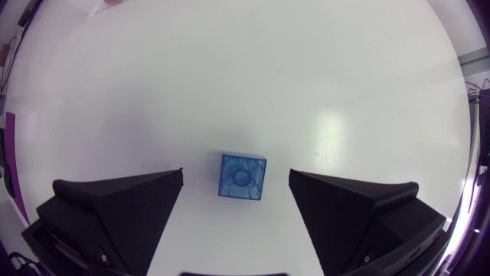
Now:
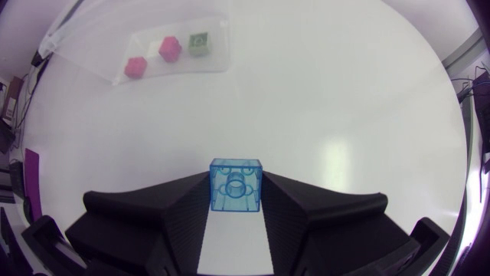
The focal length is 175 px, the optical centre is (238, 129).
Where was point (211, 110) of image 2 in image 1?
[205, 29]
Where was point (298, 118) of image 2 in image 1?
[325, 55]
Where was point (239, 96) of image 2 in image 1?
[245, 16]
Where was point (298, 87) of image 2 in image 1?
[323, 19]
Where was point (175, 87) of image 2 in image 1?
[161, 6]
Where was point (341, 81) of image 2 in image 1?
[371, 29]
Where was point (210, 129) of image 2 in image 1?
[199, 54]
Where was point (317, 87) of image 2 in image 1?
[346, 26]
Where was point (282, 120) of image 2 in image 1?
[304, 53]
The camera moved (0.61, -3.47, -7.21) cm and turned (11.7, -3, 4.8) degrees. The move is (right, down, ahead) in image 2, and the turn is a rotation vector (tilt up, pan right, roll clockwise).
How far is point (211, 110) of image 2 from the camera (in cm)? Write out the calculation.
In image 1: (205, 29)
Lens distortion: too large to triangulate
Depth by eye ≈ 23.6 cm
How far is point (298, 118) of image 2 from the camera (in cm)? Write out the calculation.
In image 1: (325, 55)
Lens distortion: too large to triangulate
Depth by eye ≈ 22.4 cm
